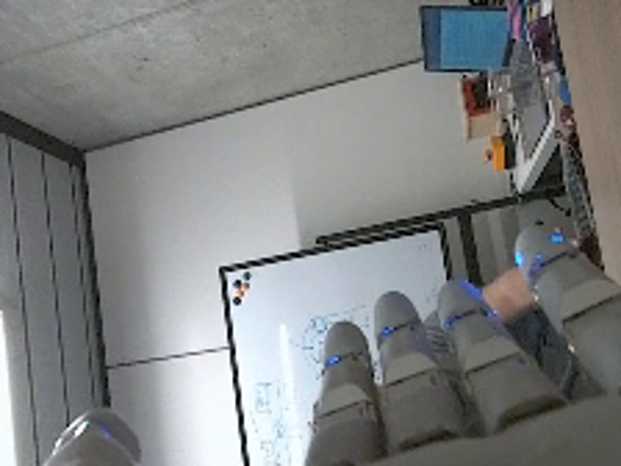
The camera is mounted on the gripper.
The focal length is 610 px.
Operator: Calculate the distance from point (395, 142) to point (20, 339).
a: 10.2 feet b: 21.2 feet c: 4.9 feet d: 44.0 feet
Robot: c
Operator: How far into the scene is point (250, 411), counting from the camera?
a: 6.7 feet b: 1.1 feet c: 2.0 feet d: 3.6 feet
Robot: a
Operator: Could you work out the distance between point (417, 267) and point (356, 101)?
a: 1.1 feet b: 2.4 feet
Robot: b
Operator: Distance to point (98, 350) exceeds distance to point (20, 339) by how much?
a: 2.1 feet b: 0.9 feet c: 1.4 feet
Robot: c
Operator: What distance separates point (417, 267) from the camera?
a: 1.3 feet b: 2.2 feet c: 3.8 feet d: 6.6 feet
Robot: d
